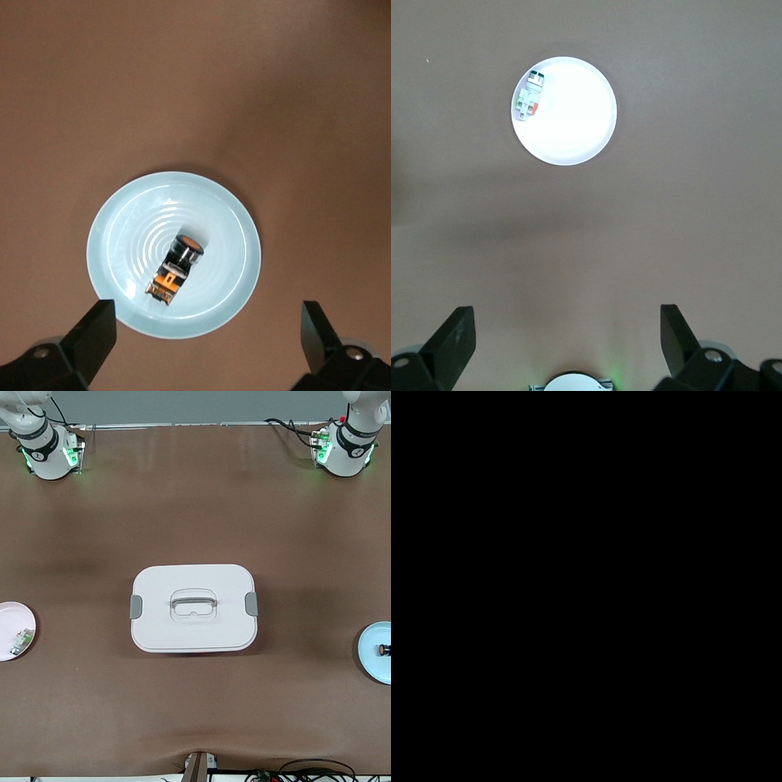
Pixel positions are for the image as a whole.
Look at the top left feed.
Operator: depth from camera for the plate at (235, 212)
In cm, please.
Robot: 33.9 cm
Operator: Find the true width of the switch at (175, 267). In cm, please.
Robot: 2.9 cm
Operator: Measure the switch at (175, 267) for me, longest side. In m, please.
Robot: 0.069 m
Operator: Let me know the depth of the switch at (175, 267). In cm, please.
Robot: 32.1 cm
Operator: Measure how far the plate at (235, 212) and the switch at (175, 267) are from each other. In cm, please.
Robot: 8.4 cm
